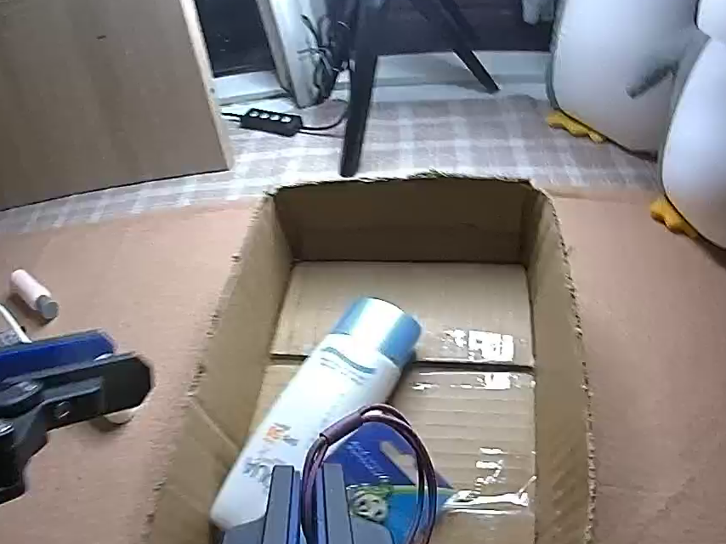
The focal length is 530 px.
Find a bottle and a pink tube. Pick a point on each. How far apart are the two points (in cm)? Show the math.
Bottle: pixel (330, 386), depth ≈ 26.1 cm
Pink tube: pixel (32, 292), depth ≈ 39.6 cm
Difference across the image ≈ 24.8 cm
Depth difference = 39.6 - 26.1 = 13.5 cm
Total distance = sqrt(difference across the image^2 + depth difference^2) = sqrt(24.8^2 + 13.5^2) = 28.2 cm
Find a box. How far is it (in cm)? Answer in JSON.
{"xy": [559, 352], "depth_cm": 23.5}
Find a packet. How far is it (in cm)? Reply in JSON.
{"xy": [389, 479], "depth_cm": 23.4}
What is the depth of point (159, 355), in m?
0.346
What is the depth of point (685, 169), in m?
0.268
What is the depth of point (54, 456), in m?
0.316
